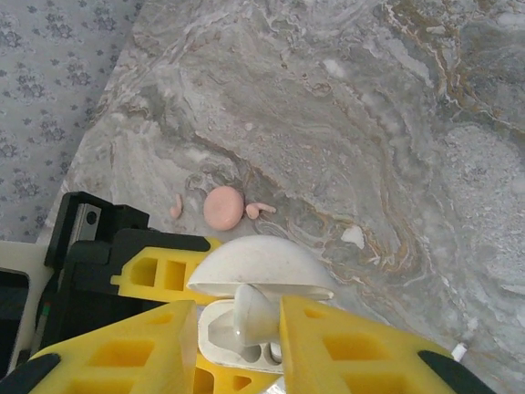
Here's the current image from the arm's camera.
Nudge the pink round disc at (x=224, y=202) a little leftward in the picture: are the white fleck at (x=335, y=70) and the pink round disc at (x=224, y=202) then further apart or closer together?
Answer:
further apart
Which gripper side, right or left, should face the white fleck at (x=335, y=70) for a sideways push, as the camera sees it?
Answer:
right
